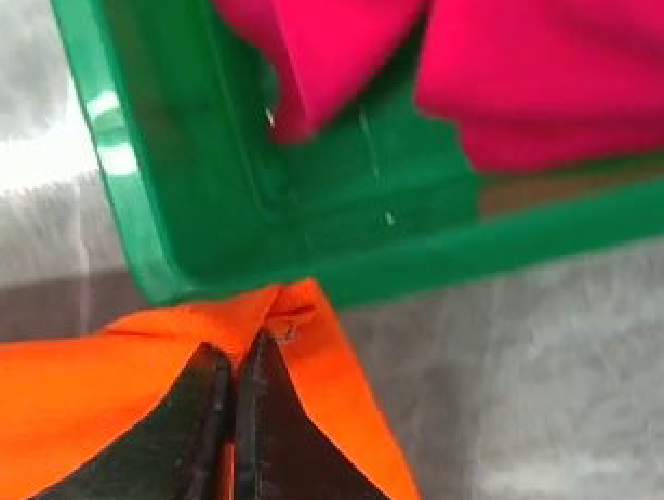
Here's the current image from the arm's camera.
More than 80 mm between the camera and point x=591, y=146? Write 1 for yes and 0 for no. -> 1
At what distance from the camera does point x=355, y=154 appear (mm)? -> About 227 mm.
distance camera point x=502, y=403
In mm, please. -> About 239 mm.
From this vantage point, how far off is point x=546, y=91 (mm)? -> About 179 mm.
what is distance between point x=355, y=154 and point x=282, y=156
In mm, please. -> About 20 mm.
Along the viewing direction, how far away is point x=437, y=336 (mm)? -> About 238 mm.
